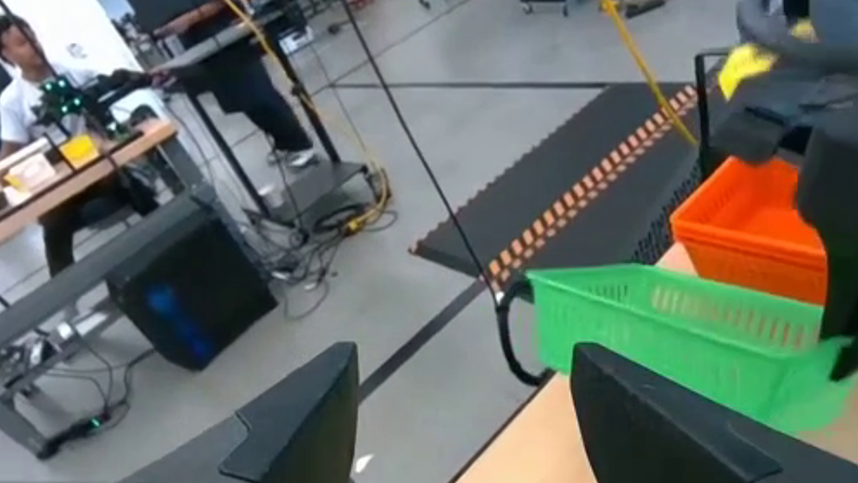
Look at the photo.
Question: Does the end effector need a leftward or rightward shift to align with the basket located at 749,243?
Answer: Right

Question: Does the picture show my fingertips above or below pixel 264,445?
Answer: Above

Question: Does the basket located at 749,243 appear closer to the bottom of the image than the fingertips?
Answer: No

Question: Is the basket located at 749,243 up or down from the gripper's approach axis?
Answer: Down

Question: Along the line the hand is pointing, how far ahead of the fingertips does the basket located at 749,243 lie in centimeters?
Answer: 23.6 centimeters

